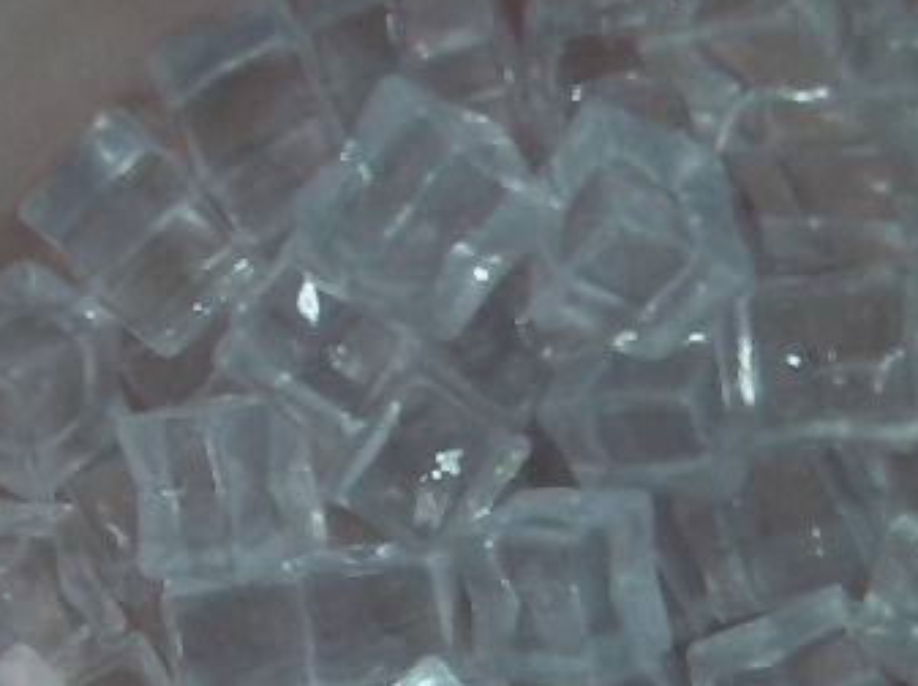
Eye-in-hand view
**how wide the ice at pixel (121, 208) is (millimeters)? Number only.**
20

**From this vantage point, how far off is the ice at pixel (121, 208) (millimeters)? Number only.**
172

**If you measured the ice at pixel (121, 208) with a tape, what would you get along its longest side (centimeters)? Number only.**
2.9

